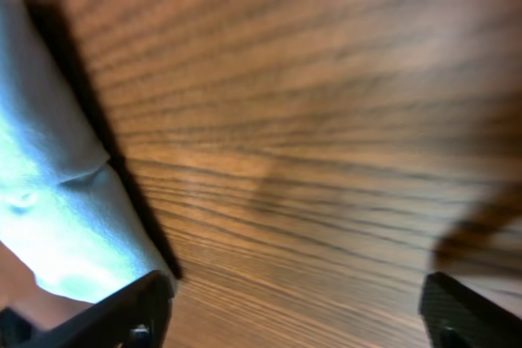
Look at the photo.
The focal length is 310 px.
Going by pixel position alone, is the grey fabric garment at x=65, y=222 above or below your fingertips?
Above
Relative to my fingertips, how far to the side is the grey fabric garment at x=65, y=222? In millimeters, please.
Left: 118 mm
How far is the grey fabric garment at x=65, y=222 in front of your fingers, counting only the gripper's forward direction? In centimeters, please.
6.0 cm
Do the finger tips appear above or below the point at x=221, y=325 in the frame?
Above
